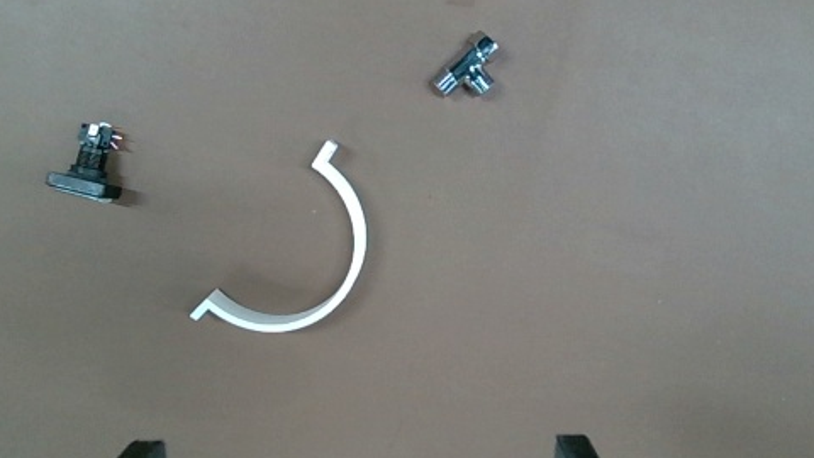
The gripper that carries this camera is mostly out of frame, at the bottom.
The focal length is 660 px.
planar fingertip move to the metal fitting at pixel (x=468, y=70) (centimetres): right: 6.1 / up: 13.7
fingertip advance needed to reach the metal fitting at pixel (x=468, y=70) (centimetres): 37.9
